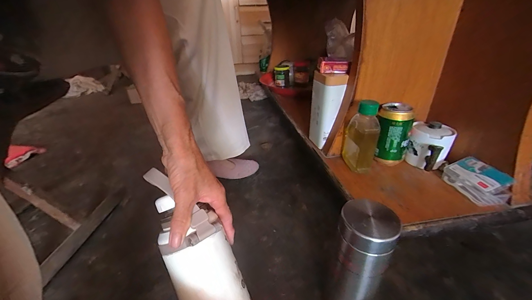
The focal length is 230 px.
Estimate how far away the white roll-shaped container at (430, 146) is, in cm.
45.5
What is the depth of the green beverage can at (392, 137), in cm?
46.2
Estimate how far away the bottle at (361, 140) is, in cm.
44.0
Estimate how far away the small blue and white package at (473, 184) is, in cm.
39.3
